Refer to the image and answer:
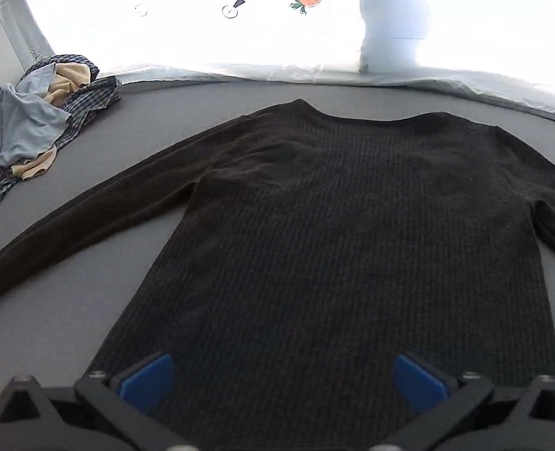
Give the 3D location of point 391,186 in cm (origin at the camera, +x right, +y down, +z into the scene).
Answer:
(10.5, -3.8, 30.9)

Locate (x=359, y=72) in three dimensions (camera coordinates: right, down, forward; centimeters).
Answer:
(13.3, -25.8, 52.8)

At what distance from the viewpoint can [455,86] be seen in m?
0.470

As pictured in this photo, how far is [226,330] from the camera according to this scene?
224 mm

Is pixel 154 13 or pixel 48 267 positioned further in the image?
pixel 154 13

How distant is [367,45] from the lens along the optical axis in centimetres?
48.7

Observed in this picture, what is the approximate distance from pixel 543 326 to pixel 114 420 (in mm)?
256

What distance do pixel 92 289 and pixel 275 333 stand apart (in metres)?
0.179

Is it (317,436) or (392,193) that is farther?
(392,193)

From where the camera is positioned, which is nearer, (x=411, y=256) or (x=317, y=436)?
(x=317, y=436)

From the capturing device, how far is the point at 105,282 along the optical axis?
0.282 m

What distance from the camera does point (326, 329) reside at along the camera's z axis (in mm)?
217

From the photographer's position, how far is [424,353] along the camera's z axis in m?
0.193

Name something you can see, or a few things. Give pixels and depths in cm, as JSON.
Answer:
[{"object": "black ribbed long-sleeve sweater", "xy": [353, 235], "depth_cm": 27.2}, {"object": "grey table", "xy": [117, 142], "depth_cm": 49.9}]

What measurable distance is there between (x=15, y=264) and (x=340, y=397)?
343 mm

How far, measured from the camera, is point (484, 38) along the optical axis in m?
0.401

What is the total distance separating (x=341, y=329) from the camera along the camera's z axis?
0.215m

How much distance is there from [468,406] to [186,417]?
175 millimetres
